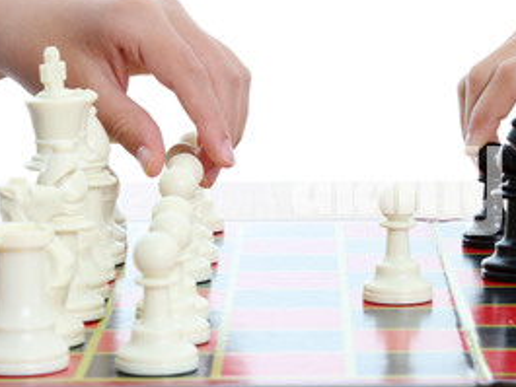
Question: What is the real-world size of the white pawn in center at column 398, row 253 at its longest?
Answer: 47 millimeters

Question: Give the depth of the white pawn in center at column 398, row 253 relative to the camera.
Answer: 820 millimeters

